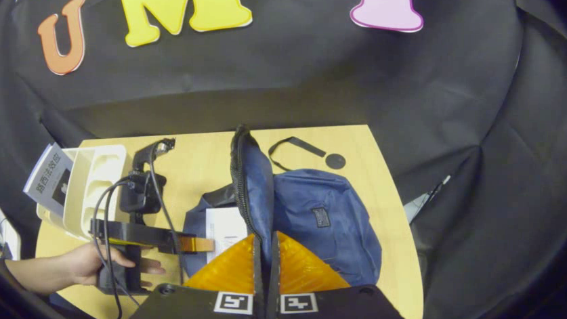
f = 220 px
closest to lens, the point at <135, 108> or the point at <358, 204> = the point at <358, 204>
nearest to cam (the point at <309, 146>|the shelf at pixel <96, 187>) = the shelf at pixel <96, 187>
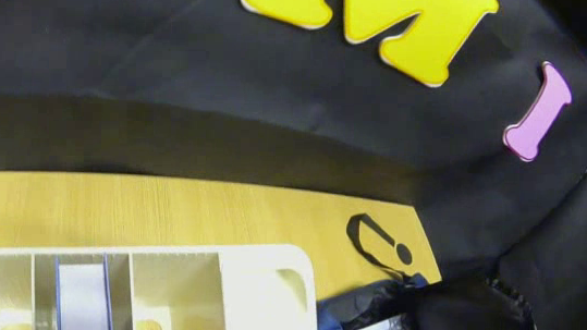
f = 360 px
closest to lens, the white bookshelf at pixel <267, 268> or the point at <172, 75> = the white bookshelf at pixel <267, 268>
nearest to cam (the point at <193, 242>|the point at <144, 96>) = the point at <144, 96>
